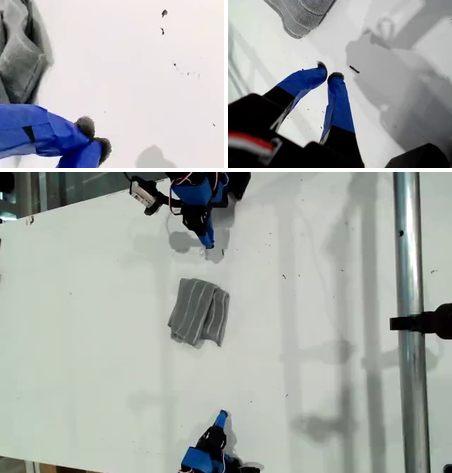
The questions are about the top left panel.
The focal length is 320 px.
- How far from the camera would you say the towel at <8, 55> is? A rough figure will do. Don't use digits.
- thirteen inches
- Which one is closer to the lens, point <106, 44> or point <144, 80>, in this image?
- point <144, 80>
- Let me know whether point <151, 100> is farther from the camera than 8 inches.
- nope
- Report the depth value at point <11, 85>. A rough figure will do. Don't use digits.
- thirteen inches
